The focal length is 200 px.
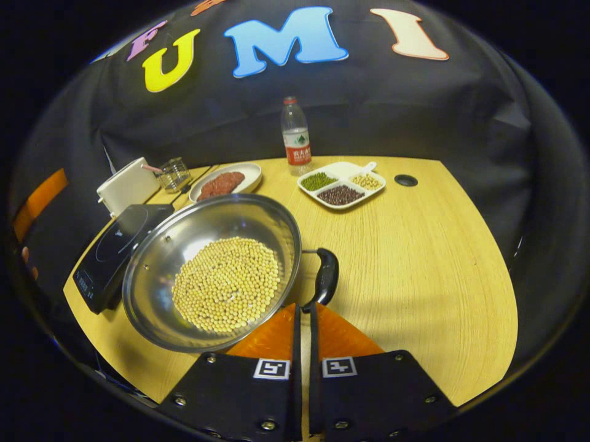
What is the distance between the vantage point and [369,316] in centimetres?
19.2

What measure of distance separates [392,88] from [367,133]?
175mm

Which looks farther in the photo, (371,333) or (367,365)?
(371,333)

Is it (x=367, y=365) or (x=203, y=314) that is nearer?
(x=367, y=365)

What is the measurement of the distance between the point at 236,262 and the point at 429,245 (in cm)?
29.7

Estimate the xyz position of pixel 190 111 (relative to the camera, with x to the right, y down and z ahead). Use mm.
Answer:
(-398, -471, 558)

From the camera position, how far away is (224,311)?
219 mm

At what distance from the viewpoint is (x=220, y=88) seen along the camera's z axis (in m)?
0.478

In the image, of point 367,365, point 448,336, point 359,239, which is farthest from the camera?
point 359,239

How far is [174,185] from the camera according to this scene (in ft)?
1.845

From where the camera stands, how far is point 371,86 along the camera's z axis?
376 mm

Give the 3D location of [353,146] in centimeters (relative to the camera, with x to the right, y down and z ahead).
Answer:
(16.7, -24.7, 51.9)

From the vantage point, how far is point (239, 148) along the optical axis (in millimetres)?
637

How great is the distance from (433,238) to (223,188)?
478mm

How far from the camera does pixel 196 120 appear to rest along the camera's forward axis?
58.6 cm

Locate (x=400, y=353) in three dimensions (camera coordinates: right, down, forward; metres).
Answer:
(0.048, 0.068, 0.061)

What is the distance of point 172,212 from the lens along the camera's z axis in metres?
0.403

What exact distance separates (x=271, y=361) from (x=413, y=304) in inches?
8.04

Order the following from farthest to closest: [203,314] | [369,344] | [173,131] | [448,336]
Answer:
1. [173,131]
2. [203,314]
3. [448,336]
4. [369,344]

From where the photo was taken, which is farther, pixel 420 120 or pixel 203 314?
pixel 420 120

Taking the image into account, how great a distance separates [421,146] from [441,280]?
1.448 ft

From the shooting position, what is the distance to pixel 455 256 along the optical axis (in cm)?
22.1

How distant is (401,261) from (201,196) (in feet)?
1.570
